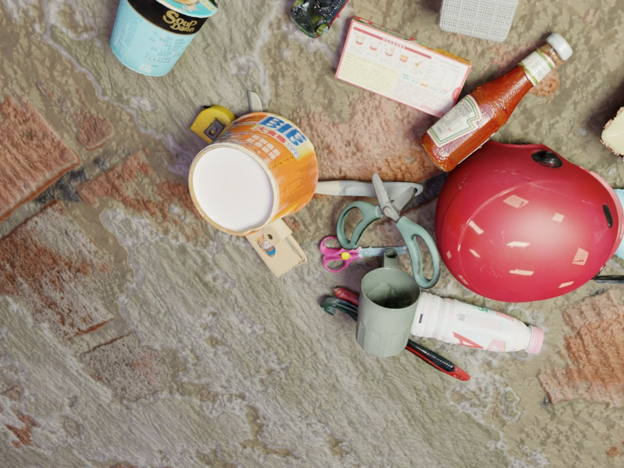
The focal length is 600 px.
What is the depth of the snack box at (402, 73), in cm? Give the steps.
Edge pixels: (343, 45), (460, 91)
Physical size across the line of sight ≈ 15.8 cm
Apparent size = √((460 - 343)² + (91 - 45)²) = 126 px
Distance from the camera = focal length × physical size / apparent size = 600 × 15.8 / 126 = 75.2 cm
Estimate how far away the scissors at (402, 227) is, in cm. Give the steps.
Edge pixels: (338, 217), (441, 269)
Physical size across the line of sight ≈ 15.6 cm
Apparent size = √((441 - 338)² + (269 - 217)²) = 115 px
Distance from the camera = focal length × physical size / apparent size = 600 × 15.6 / 115 = 81.4 cm
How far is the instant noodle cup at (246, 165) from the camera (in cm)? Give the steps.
Edge pixels: (206, 220), (301, 131)
Physical size across the line of sight ≈ 17.0 cm
Apparent size = √((301 - 206)² + (220 - 131)²) = 130 px
Distance from the camera = focal length × physical size / apparent size = 600 × 17.0 / 130 = 78.5 cm
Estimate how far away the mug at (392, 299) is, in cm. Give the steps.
Edge pixels: (394, 255), (374, 356)
Physical size across the line of sight ≈ 14.9 cm
Apparent size = √((394 - 374)² + (356 - 255)²) = 103 px
Distance from the camera = focal length × physical size / apparent size = 600 × 14.9 / 103 = 86.8 cm
